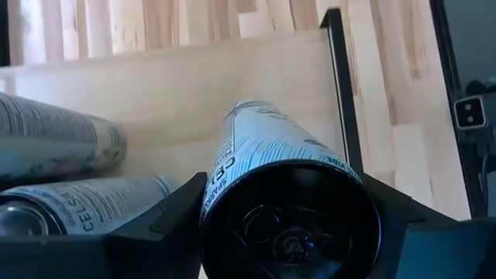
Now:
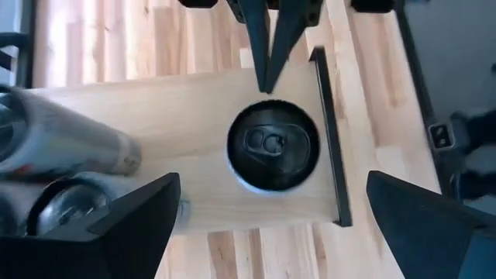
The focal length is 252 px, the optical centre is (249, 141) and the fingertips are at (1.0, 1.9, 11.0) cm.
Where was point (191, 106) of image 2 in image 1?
[183, 85]
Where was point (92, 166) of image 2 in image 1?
[61, 164]
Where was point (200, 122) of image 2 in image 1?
[194, 103]
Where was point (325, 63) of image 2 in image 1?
[341, 29]
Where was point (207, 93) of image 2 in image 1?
[203, 69]
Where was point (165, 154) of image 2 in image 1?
[154, 142]
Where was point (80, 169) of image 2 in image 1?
[42, 172]
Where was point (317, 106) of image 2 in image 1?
[329, 81]
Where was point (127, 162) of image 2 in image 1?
[107, 154]
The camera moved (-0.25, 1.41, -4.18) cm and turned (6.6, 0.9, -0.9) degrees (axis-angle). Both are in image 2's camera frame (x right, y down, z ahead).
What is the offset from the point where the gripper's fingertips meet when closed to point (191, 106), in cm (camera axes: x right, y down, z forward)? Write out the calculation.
In image 1: (183, 85)
Lens distortion: small, but the point shifts too little to triangulate reliably
Depth by eye ~ 31.4 cm
Right of the camera = (x - centre x) * depth / focal length = (191 - 249) * 31.4 / 252 = -7.2 cm
Down from the camera = (y - centre y) * depth / focal length = (106 - 141) * 31.4 / 252 = -4.4 cm
From the fingertips = (right, down, depth) - fingertips = (-7.2, -4.4, 31.4) - (1.0, 1.9, 11.0) = (-8.2, -6.3, 20.4) cm
Would closing now pinch that exact spot? no
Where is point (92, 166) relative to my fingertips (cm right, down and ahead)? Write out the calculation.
In image 1: (61, 164)
Lens distortion: small
Corrected for the turn = (61, 164) rotated by (-6.6, -0.9, 0.9) degrees = (51, 191)
Shift in x = 51 - 92 = -41 px
Pixels from centre = 51 - 249 = -198 px
Depth = (focal length * move right - pixels from centre * move ahead) / shift = (252 * (-0.25) - (-198) * (-4.18)) / (-41) = (-63 - 827.64) / (-41) = -890.64 / (-41) = 21.7 cm
Right of the camera ~ -13.7 cm
Down from the camera ~ 2.1 cm
From the fingertips = (right, down, depth) - fingertips = (-13.7, 2.1, 21.7) - (1.0, 1.9, 11.0) = (-14.7, 0.2, 10.7) cm
Would closing now pinch that exact spot? no
